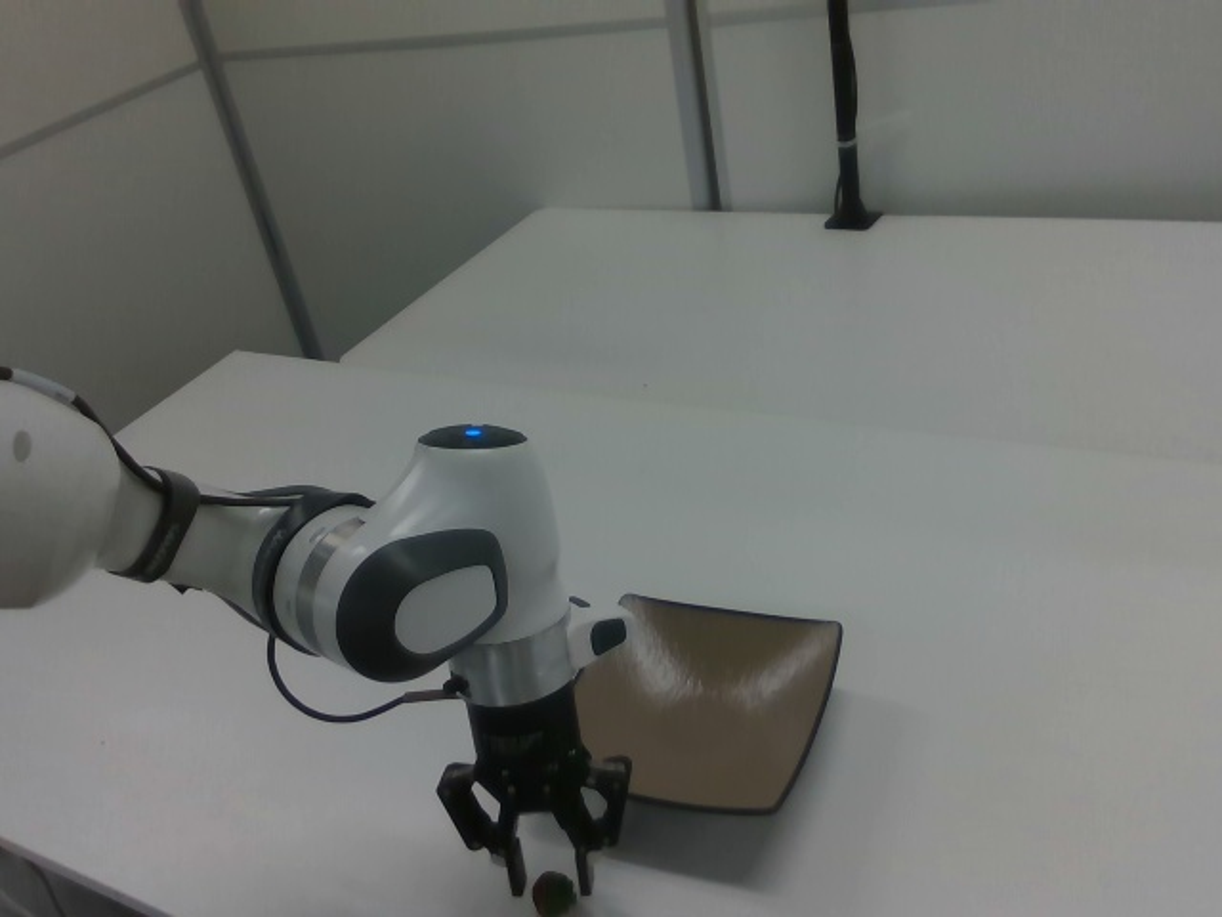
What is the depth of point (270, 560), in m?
0.708
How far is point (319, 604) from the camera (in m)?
0.664
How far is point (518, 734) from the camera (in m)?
0.769
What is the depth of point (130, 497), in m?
0.645
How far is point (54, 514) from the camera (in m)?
0.514
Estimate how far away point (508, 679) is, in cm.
74.7
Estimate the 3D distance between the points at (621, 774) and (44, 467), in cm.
44.6
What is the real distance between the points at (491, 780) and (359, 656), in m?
0.201
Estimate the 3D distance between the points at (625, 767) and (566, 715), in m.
0.066
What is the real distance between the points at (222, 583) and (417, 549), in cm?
14.0
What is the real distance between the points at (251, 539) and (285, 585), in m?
0.049
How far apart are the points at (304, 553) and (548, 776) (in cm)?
24.7
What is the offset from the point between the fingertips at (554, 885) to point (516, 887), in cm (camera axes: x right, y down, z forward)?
-2.7, -0.2, -0.9
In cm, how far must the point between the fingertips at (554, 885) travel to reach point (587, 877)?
3.4
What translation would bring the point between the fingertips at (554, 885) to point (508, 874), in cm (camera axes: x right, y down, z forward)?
-3.3, -1.3, -1.2
